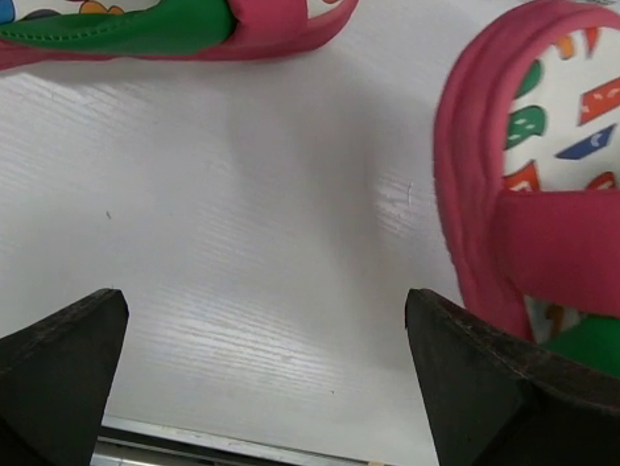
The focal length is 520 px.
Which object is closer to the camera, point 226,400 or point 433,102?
point 226,400

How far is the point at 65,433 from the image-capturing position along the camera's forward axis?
10.7 cm

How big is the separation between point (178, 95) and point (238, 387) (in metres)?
0.17

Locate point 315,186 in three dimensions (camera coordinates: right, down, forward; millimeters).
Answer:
(3, -28, 316)

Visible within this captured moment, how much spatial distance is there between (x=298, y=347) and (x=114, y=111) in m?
0.18

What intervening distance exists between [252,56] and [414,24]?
116 millimetres

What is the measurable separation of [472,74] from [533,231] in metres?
0.06

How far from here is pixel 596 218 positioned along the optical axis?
6.68 inches

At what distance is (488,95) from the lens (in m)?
0.18

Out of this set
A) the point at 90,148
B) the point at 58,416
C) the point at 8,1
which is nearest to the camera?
the point at 58,416

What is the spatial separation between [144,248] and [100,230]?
0.03 metres

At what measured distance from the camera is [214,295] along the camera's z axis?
0.30m

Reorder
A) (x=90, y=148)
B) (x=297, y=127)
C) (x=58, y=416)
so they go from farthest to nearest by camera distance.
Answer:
(x=297, y=127) → (x=90, y=148) → (x=58, y=416)

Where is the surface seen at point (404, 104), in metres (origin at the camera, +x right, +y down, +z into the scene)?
(0.060, -0.081, 0.334)

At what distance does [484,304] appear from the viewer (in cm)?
20.6

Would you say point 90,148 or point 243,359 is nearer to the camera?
point 90,148

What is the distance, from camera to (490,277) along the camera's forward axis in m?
0.20

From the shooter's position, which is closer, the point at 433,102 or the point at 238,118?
the point at 238,118

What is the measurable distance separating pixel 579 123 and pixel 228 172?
0.573ft

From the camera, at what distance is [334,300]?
334mm

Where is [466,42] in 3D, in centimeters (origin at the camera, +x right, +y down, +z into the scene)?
(10.3, -12.5, 34.7)

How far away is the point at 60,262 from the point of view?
0.26 metres

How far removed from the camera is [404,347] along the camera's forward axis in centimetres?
36.4
